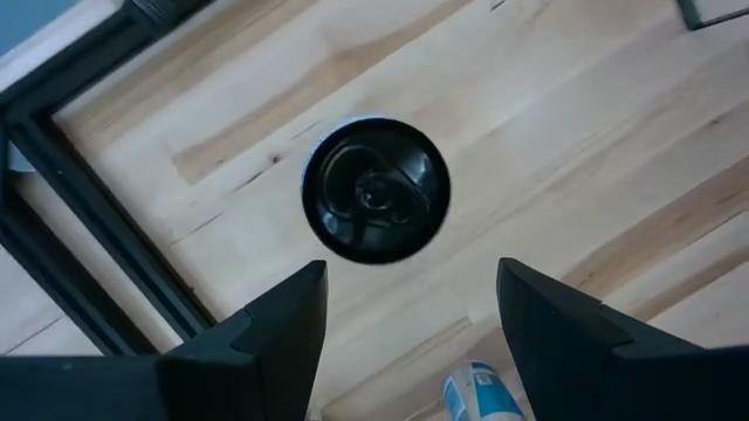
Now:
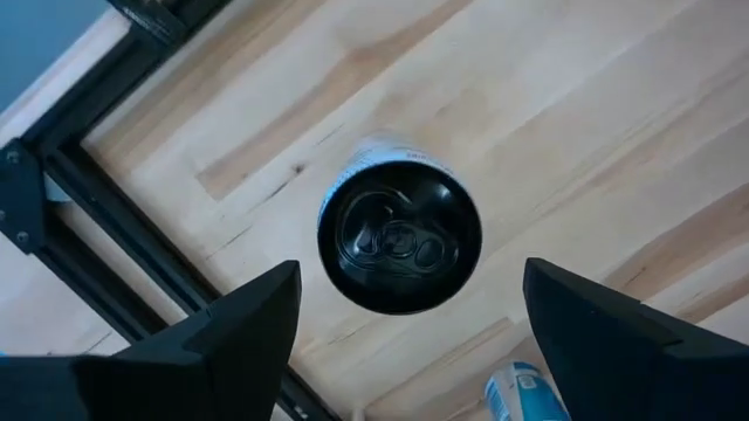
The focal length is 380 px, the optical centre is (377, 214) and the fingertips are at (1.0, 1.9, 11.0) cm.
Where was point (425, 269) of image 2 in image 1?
[399, 222]
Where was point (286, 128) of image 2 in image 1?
[266, 118]
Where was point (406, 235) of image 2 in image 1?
[383, 188]
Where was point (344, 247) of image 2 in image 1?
[326, 198]
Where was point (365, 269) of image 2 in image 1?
[346, 221]
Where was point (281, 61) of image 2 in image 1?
[268, 54]
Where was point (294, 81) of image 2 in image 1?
[278, 74]
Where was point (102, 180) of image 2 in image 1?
[72, 156]
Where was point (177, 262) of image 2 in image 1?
[144, 247]
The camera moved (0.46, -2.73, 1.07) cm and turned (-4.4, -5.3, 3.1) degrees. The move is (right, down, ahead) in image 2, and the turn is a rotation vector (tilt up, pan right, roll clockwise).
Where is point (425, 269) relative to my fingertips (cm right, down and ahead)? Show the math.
In image 1: (399, 222)
Lens distortion: small
Corrected for the turn = (399, 222) rotated by (4.4, 5.3, -3.1) degrees = (434, 191)
Shift in y = 191 - 269 = -78 px
Pixels from centre = 191 - 214 = -23 px
Depth = (focal length · move down - pixels from centre · move ahead) / shift = (380 · (-2.73) - (-23) · 1.07) / (-78) = (-1037.4 - (-24.61)) / (-78) = -1012.79 / (-78) = 13.0 cm
Right of the camera = (x - centre x) · depth / focal length = (425 - 377) · 13.0 / 380 = 1.6 cm
Down from the camera = (y - centre y) · depth / focal length = (269 - 214) · 13.0 / 380 = 1.9 cm
Offset = (right, down, depth) - fingertips = (1.6, 1.9, 13.0) - (1.0, 1.9, 11.0) = (0.6, 0.0, 2.0) cm
Is that point where the fingertips would close? no
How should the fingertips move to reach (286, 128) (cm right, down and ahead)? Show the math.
In image 1: (266, 118)
Lens distortion: small
Corrected for the turn = (266, 118) rotated by (4.4, 5.3, -3.1) degrees = (296, 94)
Shift in y = 94 - 128 = -34 px
Pixels from centre = 94 - 214 = -120 px
Depth = (focal length · move down - pixels from centre · move ahead) / shift = (380 · (-2.73) - (-120) · 1.07) / (-34) = (-1037.4 - (-128.4)) / (-34) = -909 / (-34) = 26.7 cm
Right of the camera = (x - centre x) · depth / focal length = (286 - 377) · 26.7 / 380 = -6.4 cm
Down from the camera = (y - centre y) · depth / focal length = (128 - 214) · 26.7 / 380 = -6.0 cm
Offset = (right, down, depth) - fingertips = (-6.4, -6.0, 26.7) - (1.0, 1.9, 11.0) = (-7.4, -7.9, 15.7) cm
Is that point where the fingertips would close? no
